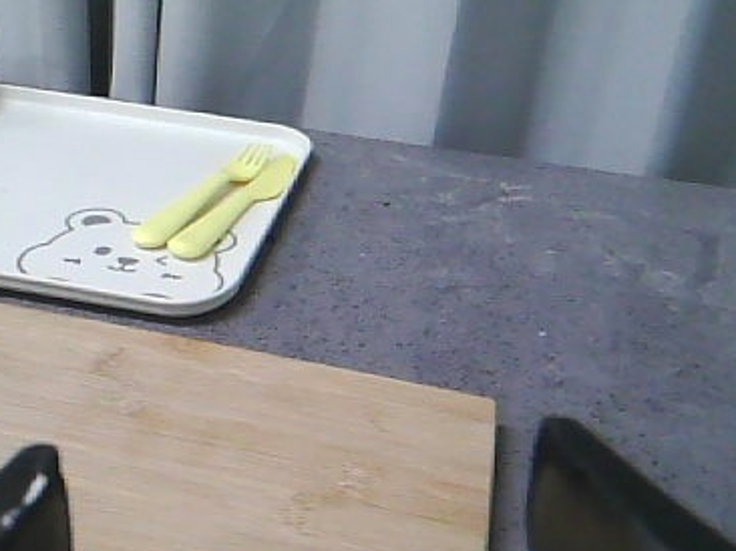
Along the viewing direction, how far away is the bare wooden cutting board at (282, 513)? Measure in m. Reply in plain English. That's 0.366 meters.
on the wrist cam picture how far up or down is the bare wooden cutting board from where the fingers aim
Measure in m. Reply in plain English. Go 0.154 meters down.
